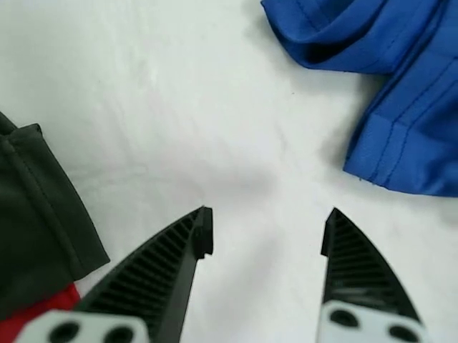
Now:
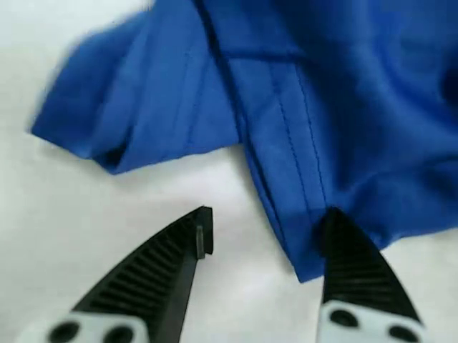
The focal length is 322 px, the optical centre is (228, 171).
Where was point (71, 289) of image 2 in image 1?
[204, 159]
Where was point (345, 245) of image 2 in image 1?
on the gripper
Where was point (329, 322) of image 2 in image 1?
on the gripper
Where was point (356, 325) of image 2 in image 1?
on the gripper
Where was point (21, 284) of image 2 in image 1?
[160, 139]
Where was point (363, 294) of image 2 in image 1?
on the gripper
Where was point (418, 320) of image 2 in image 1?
on the gripper
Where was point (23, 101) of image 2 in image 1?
out of view
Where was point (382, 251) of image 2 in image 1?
out of view
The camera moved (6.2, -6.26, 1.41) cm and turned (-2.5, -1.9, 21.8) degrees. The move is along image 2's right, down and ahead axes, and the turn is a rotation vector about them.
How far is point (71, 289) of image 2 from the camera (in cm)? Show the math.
Same point in image 1: (204, 159)
Lens distortion: small
Corrected for the turn = (204, 159) rotated by (2.5, 1.9, -21.8) degrees = (209, 153)
Shift in x = 209 − 71 = 138 px
Pixels from centre = 209 − 228 = -19 px
Depth = (focal length × move right − pixels from centre × move ahead) / shift = (322 × 6.2 − (-19) × 1.41) / 138 = (1996.4 − (-26.79)) / 138 = 2023.19 / 138 = 14.7 cm
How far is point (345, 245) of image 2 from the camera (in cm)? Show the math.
Same point in image 1: it moves with the camera, so can't triangulate
Depth ≈ 10.3 cm
